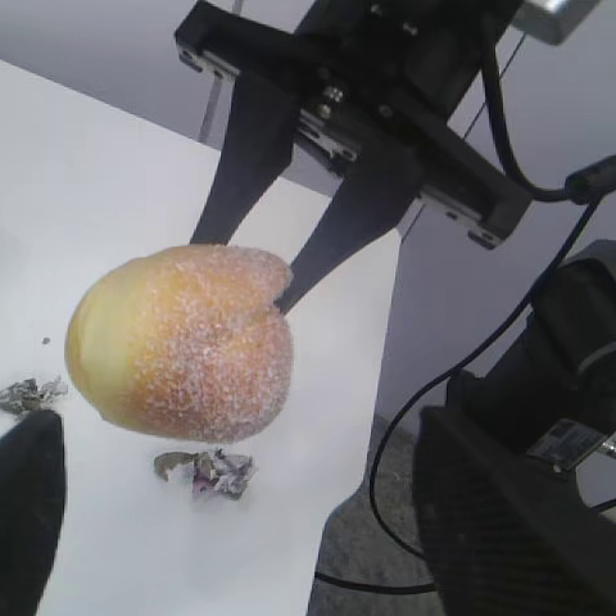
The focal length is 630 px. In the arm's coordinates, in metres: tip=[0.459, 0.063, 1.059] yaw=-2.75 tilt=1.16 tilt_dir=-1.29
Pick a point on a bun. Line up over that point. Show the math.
Bun: at (181, 353)
Going straight down, the gripper lands: below the picture
Error right in the picture ~ -0.011 m
Error up in the picture ~ 0.031 m
Picture right, in the arm's axes = (cos(yaw), sin(yaw)) = (cos(-2.75), sin(-2.75)) = (-0.924, -0.382)
Picture up, in the arm's axes = (-sin(yaw), cos(yaw)) = (0.382, -0.924)
Move = error right * picture right + error up * picture up = -0.011 * (-0.924, -0.382) + 0.031 * (0.382, -0.924) = (0.022, -0.024) m
Goal = tip + move = (0.459, 0.063) + (0.022, -0.024) = (0.481, 0.039) m
Distance to move = sqrt(0.022**2 + (-0.024)**2) = 0.033 m
Lined up already (within 0.02 m)? 0.033 >= 0.02, so no
